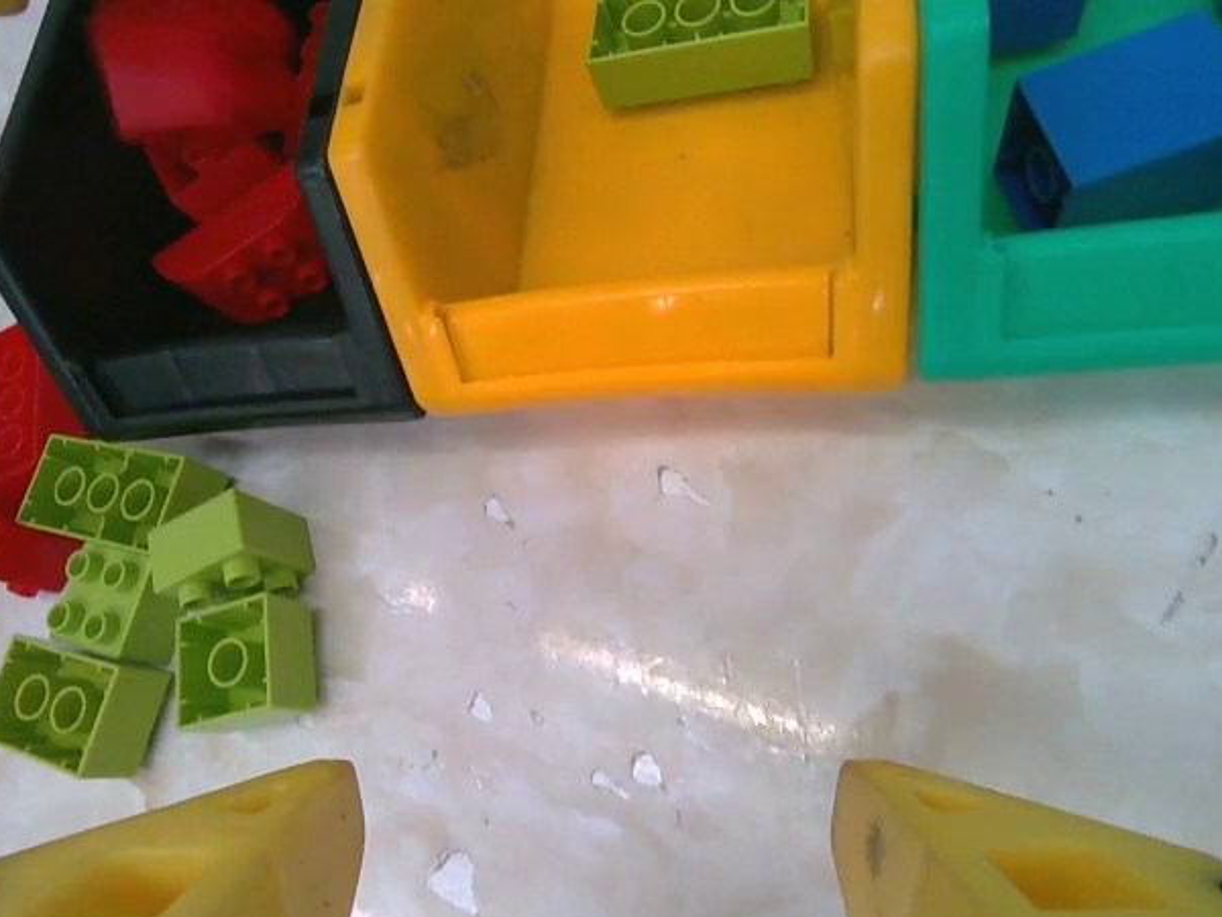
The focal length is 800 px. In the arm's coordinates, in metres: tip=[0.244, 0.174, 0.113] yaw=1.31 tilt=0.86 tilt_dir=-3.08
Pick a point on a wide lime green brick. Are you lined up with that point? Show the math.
Wide lime green brick: at (74, 712)
Going straight down, the gripper lands at: (749, 793)
Offset right in the picture ≈ -0.198 m
Offset up in the picture ≈ 0.023 m
Picture right, in the arm's axes = (cos(yaw), sin(yaw)) = (cos(1.31), sin(1.31)) = (0.258, 0.966)
Picture up, in the arm's axes = (-sin(yaw), cos(yaw)) = (-0.966, 0.258)
Move = offset right × picture right + offset up × picture up = -0.198 × (0.258, 0.966) + 0.023 × (-0.966, 0.258) = (-0.073, -0.185) m
Target = tip + move = (0.244, 0.174) + (-0.073, -0.185) = (0.171, -0.011) m
Distance to move = √((-0.073)² + (-0.185)²) = 0.199 m
Lined up (within 0.02 m)? 0.199 ≥ 0.02, so no
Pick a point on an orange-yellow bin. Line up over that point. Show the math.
Orange-yellow bin: at (563, 249)
Going straight down, the gripper lands at: (749, 793)
Offset right in the picture ≈ -0.044 m
Offset up in the picture ≈ 0.156 m
Picture right, in the arm's axes = (cos(yaw), sin(yaw)) = (cos(1.31), sin(1.31)) = (0.258, 0.966)
Picture up, in the arm's axes = (-sin(yaw), cos(yaw)) = (-0.966, 0.258)
Move = offset right × picture right + offset up × picture up = -0.044 × (0.258, 0.966) + 0.156 × (-0.966, 0.258) = (-0.162, -0.002) m
Target = tip + move = (0.244, 0.174) + (-0.162, -0.002) = (0.082, 0.172) m
Distance to move = √((-0.162)² + (-0.002)²) = 0.162 m
Already lined up (within 0.02 m)? 0.162 ≥ 0.02, so no
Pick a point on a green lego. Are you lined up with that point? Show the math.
Green lego: at (247, 653)
Going straight down, the gripper lands at: (749, 793)
Offset right in the picture ≈ -0.129 m
Offset up in the picture ≈ 0.036 m
Picture right, in the arm's axes = (cos(yaw), sin(yaw)) = (cos(1.31), sin(1.31)) = (0.258, 0.966)
Picture up, in the arm's axes = (-sin(yaw), cos(yaw)) = (-0.966, 0.258)
Move = offset right × picture right + offset up × picture up = -0.129 × (0.258, 0.966) + 0.036 × (-0.966, 0.258) = (-0.068, -0.115) m
Target = tip + move = (0.244, 0.174) + (-0.068, -0.115) = (0.176, 0.059) m
Distance to move = √((-0.068)² + (-0.115)²) = 0.134 m
Lined up (within 0.02 m)? 0.134 ≥ 0.02, so no
